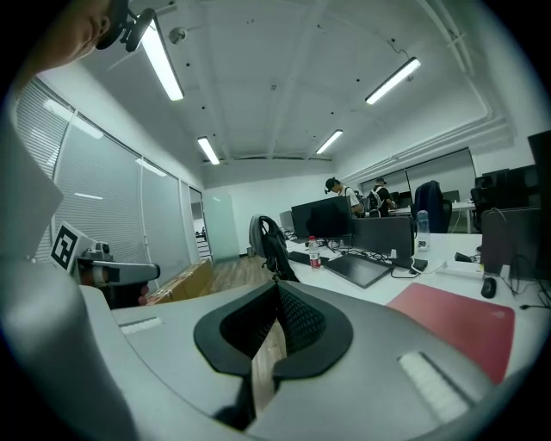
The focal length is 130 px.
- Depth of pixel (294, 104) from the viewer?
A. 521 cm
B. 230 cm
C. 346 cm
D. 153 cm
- B
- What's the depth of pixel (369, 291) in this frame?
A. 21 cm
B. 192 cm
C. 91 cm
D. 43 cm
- D
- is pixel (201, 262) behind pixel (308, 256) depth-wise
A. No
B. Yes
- B
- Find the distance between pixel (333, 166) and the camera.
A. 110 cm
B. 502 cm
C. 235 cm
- B
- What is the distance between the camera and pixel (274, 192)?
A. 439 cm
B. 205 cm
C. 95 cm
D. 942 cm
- A
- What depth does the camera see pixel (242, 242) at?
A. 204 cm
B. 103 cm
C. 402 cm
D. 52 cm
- C
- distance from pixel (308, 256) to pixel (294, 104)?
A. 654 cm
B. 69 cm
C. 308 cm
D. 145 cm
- C
